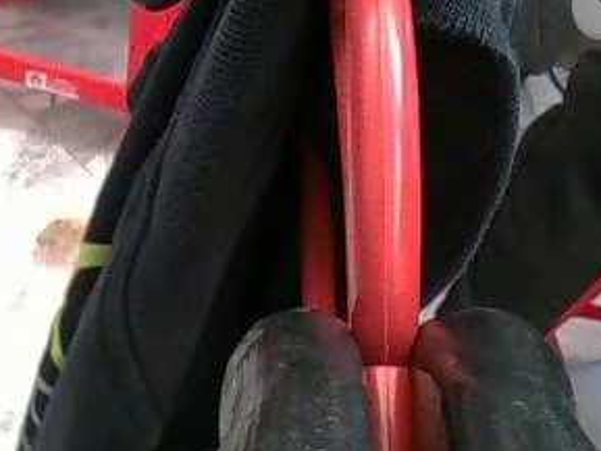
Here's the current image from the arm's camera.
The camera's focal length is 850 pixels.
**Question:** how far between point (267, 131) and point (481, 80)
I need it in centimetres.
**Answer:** 3.2 centimeters

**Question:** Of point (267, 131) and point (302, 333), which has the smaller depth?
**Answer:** The nearer one is point (302, 333).

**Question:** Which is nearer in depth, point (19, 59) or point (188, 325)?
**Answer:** Point (188, 325), by the look of it.

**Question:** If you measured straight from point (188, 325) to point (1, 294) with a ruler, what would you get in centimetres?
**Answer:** My estimate is 96.6 centimeters.

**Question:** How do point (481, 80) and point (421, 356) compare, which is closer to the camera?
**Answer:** Point (421, 356) sits closer.

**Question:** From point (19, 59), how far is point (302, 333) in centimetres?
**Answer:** Approximately 117.0 centimeters.

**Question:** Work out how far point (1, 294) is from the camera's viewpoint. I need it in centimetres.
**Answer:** It's about 104.0 centimeters away.

